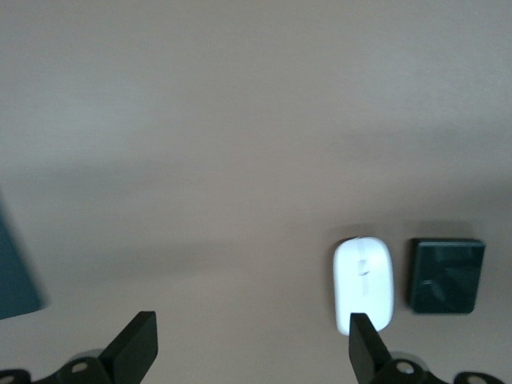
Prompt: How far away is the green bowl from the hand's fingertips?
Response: I can't answer that: there isn't a green bowl in the photo.

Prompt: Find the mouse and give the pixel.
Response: (363, 283)

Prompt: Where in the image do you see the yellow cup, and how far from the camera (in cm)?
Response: The camera can't see the yellow cup from here.

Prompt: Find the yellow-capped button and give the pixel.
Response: I don't see a yellow-capped button.

